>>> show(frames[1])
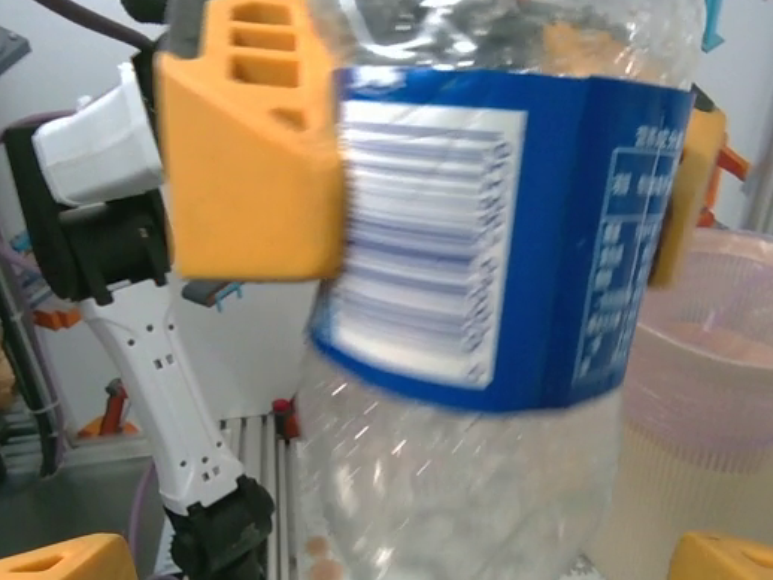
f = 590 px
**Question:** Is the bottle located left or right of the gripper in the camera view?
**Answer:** right

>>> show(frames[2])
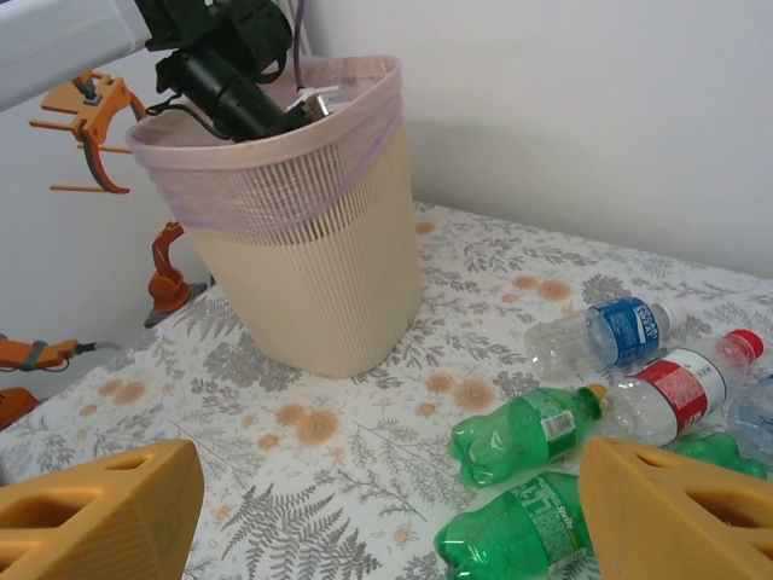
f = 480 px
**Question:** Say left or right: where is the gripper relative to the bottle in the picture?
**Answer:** left

